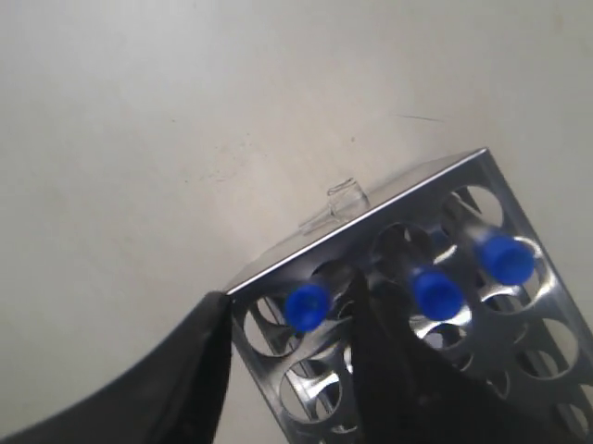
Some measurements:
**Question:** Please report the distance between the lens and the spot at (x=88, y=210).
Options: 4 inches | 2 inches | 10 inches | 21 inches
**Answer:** 10 inches

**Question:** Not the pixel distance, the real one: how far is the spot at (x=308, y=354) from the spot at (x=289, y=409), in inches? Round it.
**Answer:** 1 inch

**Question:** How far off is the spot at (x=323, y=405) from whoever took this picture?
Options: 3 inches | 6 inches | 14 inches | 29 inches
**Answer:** 6 inches

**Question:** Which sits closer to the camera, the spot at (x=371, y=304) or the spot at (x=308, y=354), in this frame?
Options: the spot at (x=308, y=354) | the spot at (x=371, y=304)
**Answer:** the spot at (x=371, y=304)

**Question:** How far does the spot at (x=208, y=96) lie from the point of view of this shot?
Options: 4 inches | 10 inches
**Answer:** 10 inches

